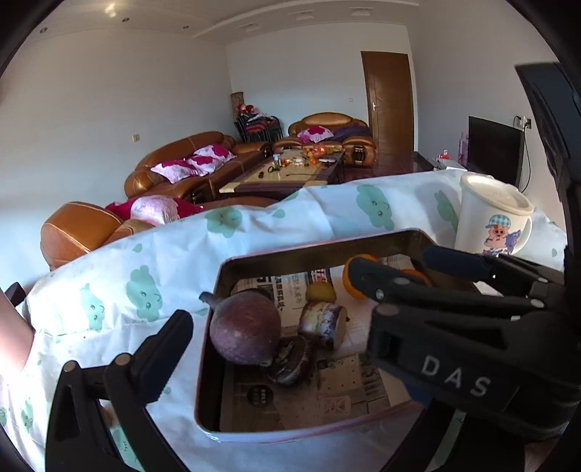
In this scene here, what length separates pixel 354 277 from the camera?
0.362 feet

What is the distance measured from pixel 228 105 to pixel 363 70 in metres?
2.670

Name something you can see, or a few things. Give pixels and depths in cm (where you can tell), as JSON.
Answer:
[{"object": "stem", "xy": [207, 297], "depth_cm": 14.9}, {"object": "metal tray", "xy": [308, 251], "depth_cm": 20.2}, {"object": "pig cartoon", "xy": [499, 232]}]

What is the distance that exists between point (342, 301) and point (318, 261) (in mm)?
44

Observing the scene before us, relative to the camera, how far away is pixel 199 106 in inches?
115.12

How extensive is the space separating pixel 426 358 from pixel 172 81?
12.243ft

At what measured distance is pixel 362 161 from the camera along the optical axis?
2920mm

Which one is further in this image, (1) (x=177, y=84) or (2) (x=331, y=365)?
(1) (x=177, y=84)

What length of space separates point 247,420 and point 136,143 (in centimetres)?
296.9

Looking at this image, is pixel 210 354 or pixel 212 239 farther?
pixel 212 239

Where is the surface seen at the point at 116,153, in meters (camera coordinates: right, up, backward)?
(-1.897, 1.080, -1.815)

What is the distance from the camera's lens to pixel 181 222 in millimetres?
241

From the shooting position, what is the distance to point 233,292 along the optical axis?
0.692 ft

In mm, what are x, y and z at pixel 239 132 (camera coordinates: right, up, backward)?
(-843, 2229, -3807)

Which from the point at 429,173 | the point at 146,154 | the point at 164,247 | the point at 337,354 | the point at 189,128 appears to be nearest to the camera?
the point at 337,354

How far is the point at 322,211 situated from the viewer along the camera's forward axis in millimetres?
238

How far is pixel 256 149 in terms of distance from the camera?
10.410 feet

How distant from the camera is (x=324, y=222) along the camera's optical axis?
0.764 ft
